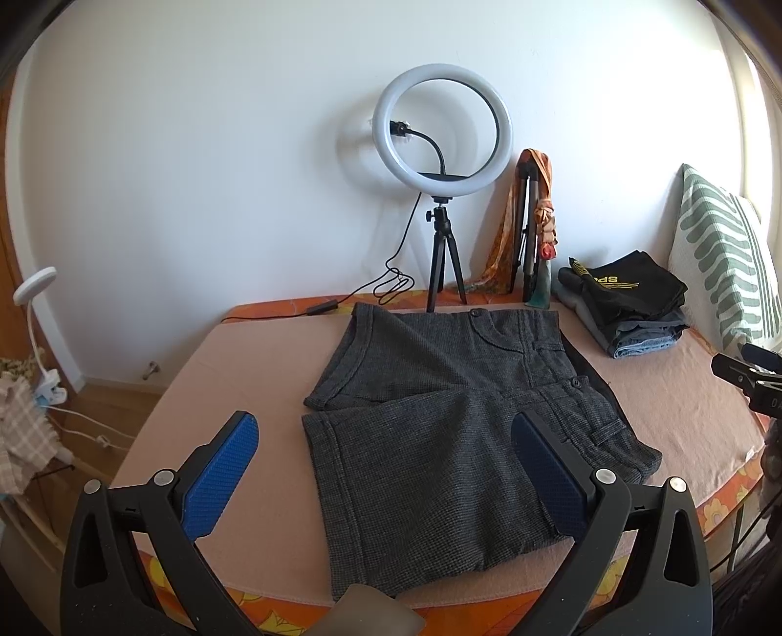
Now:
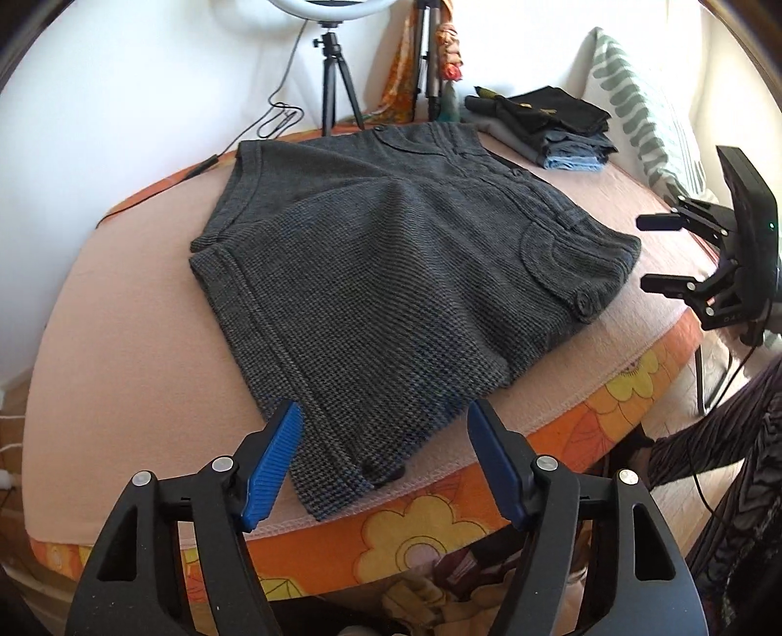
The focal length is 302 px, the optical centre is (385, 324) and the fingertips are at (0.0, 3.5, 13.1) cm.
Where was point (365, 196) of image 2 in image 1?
[439, 406]
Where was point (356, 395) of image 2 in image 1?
[385, 551]
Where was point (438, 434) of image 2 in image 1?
[419, 587]
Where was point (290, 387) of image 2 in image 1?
[348, 534]
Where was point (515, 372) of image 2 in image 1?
[489, 563]
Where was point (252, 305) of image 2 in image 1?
[340, 473]
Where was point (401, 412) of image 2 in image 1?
[402, 570]
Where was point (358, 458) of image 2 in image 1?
[371, 584]
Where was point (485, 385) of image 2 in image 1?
[453, 571]
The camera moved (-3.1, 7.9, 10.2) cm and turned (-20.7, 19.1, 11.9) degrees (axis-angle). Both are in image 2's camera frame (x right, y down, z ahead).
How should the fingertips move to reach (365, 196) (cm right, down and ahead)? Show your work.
In image 1: (439, 406)
Lens distortion: too large to triangulate
Estimated depth: about 25.0 cm
Right of the camera: about -1.7 cm
Down from the camera: about -11.3 cm
Offset = (right, down, depth) - fingertips = (-1.7, -11.3, 25.0) - (0.0, 3.5, 13.1) = (-1.7, -14.8, 11.9) cm
Between the fingers? no
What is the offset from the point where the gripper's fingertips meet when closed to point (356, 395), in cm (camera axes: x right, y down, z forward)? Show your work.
In image 1: (385, 551)
Lens distortion: too large to triangulate
Estimated depth: about 15.8 cm
Right of the camera = (x - centre x) * depth / focal length = (356 - 385) * 15.8 / 302 = -1.5 cm
Down from the camera = (y - centre y) * depth / focal length = (395 - 324) * 15.8 / 302 = 3.7 cm
Offset = (right, down, depth) - fingertips = (-1.5, 3.7, 15.8) - (0.0, 3.5, 13.1) = (-1.5, 0.2, 2.7) cm
Between the fingers? no
